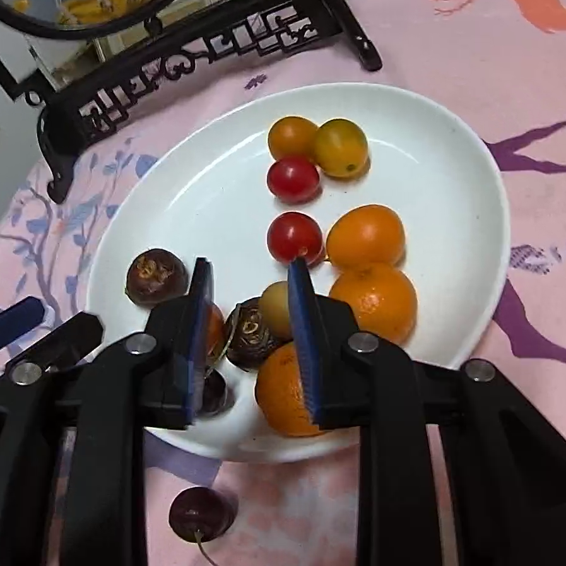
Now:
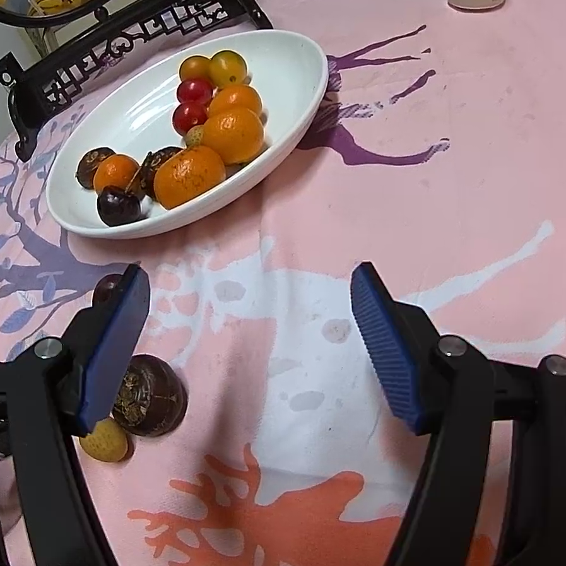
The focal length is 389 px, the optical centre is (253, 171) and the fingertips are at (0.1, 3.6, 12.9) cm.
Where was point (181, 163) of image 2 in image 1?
[299, 382]
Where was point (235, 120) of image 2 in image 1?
[381, 299]
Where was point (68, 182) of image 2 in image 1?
[114, 291]
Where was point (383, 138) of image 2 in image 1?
[561, 315]
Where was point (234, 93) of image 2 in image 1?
[368, 223]
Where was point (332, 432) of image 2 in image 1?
out of view
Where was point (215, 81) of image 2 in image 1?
[322, 163]
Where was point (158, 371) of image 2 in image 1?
out of view
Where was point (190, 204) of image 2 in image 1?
[311, 442]
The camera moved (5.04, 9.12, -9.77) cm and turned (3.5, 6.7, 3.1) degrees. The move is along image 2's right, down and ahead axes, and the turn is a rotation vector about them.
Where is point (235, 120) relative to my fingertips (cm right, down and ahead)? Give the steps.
Match in image 1: (381, 299)
Lens distortion: significant, but it mostly cancels in the depth
Corrected for the turn = (381, 299) rotated by (-3.5, -6.7, -3.1) degrees = (342, 315)
Shift in y = 315 - 120 = 195 px
Pixels from centre = 315 - 171 = 144 px
Depth = (focal length · move down - pixels from centre · move ahead) / shift = (389 · 9.12 - 144 · (-9.77)) / 195 = (3547.68 - (-1406.88)) / 195 = 4954.56 / 195 = 25.4 cm
Right of the camera = (x - centre x) · depth / focal length = (235 - 253) · 25.4 / 389 = -1.2 cm
Down from the camera = (y - centre y) · depth / focal length = (120 - 171) · 25.4 / 389 = -3.3 cm
From the fingertips = (right, down, depth) - fingertips = (-1.2, -3.3, 25.4) - (0.1, 3.6, 12.9) = (-1.3, -6.9, 12.5) cm
If I closed now, would that point be between the fingertips? no
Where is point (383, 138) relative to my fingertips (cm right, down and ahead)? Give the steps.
Match in image 1: (561, 315)
Lens distortion: too large to triangulate
Estimated depth ≈ 24.1 cm
Right of the camera ≈ 8.5 cm
Down from the camera ≈ -2.1 cm
From the fingertips = (right, down, depth) - fingertips = (8.5, -2.1, 24.1) - (0.1, 3.6, 12.9) = (8.4, -5.7, 11.2) cm
If I closed now, would that point be between the fingertips? no
